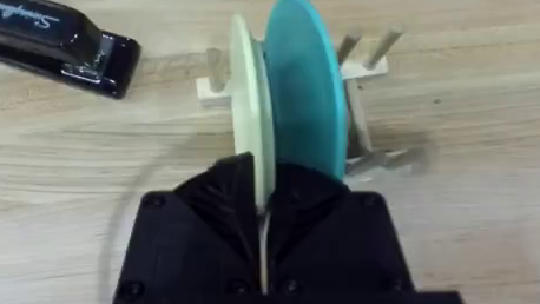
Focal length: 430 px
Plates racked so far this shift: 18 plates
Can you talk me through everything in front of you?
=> My black gripper is at the bottom, with a pale green plate between its fingers. A teal plate stands right beside it, and both are at a light wooden rack with pegs. A black stapler lies at the upper left of the wood-grain surface.
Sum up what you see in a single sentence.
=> My black gripper is around a pale green plate next to a teal plate at a small wooden rack, with a black stapler nearby on a wood-grain tabletop.
From where this photo was taken, how far away is the spot at (25, 178)? Answer in cm. Round it. Use a full sentence.
=> Looking through the camera, the spot at (25, 178) is about 27 cm away.
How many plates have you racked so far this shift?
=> I have racked 18 plates so far this shift.
Please tell me the depth of the light blue round plate at (302, 70) as seen from the camera. Answer in cm. Round it. Use a full sentence.
=> The range from the camera to the light blue round plate at (302, 70) is 21 cm.
Check if the black stapler at (17, 25) is closer to camera than the small light wooden dish rack at (377, 53). (yes/no)
=> yes
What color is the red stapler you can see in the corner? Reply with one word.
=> Black
Depth to the spot at (97, 6), please. Answer in cm. Round it. Use a full sentence.
=> From where the picture was taken, the spot at (97, 6) is about 29 cm away.
